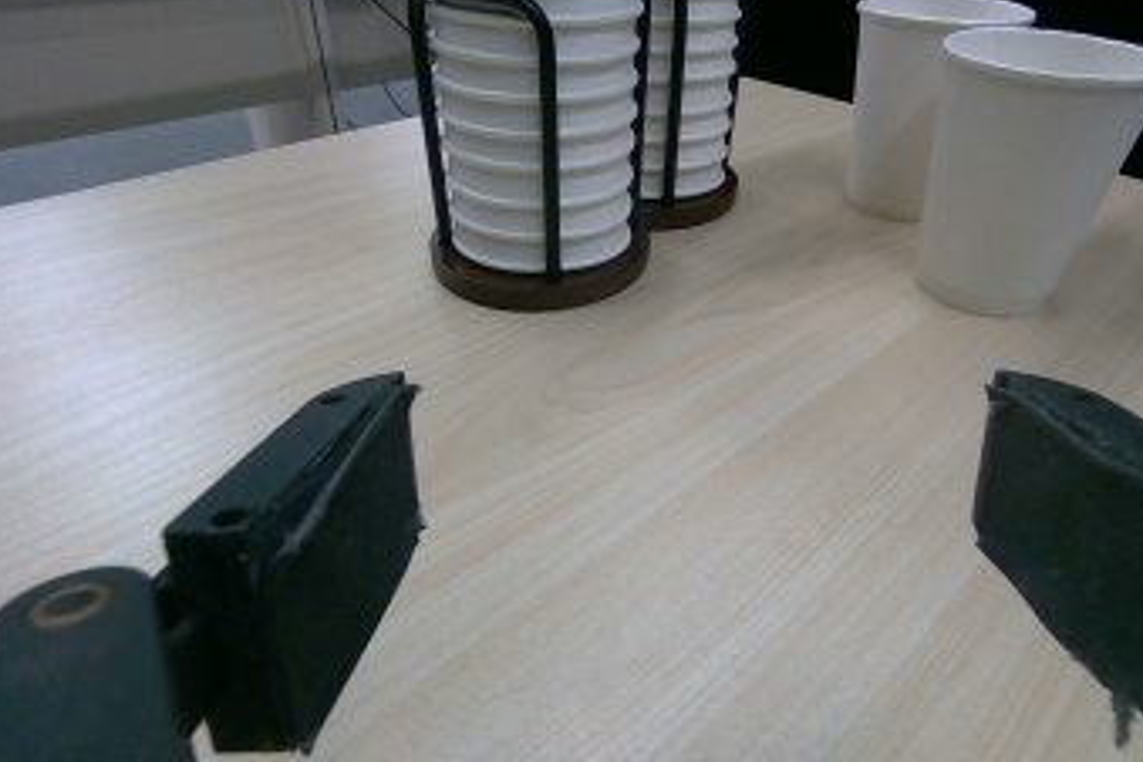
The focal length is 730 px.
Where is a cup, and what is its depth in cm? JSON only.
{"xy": [1050, 96], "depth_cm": 27.6}
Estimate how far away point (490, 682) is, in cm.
18.0
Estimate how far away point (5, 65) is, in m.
1.10
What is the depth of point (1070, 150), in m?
0.29
